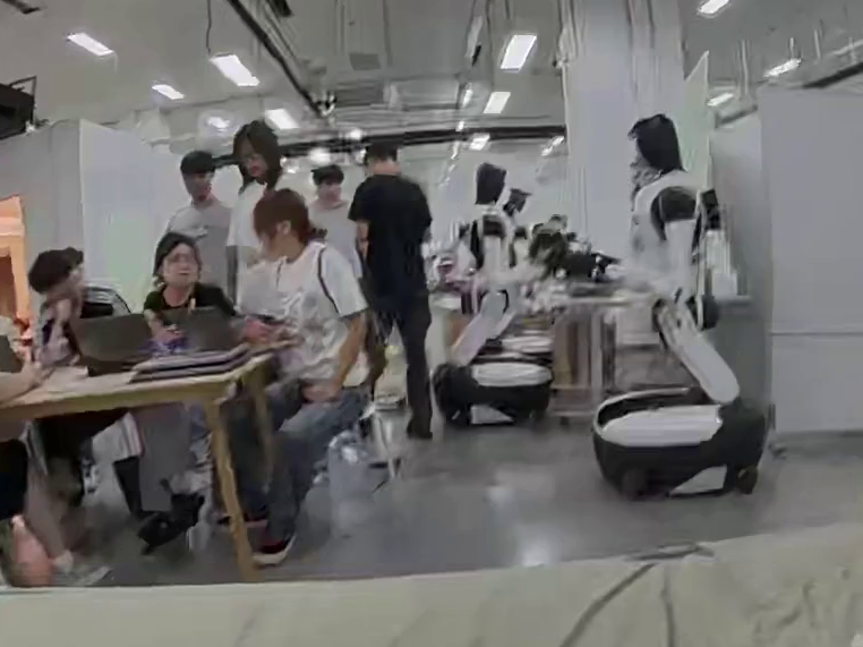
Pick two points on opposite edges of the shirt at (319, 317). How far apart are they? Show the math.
Real size ≈ 50.2 cm
Endpoints: (308, 244), (329, 377)
Size in pixels = √((329 − 308)² + (377 − 244)²) = 135 px
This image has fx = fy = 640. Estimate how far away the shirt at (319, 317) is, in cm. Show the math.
Depth = focal length × real size ÷ size in pixels = 640 × 50.2 ÷ 135 = 238.0 cm
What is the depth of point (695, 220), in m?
2.263
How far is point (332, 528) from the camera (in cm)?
247.6
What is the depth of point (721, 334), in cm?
351.4
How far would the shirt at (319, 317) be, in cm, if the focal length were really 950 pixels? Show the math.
Depth = focal length × real size ÷ size in pixels = 950 × 50.2 ÷ 135 = 353.3 cm
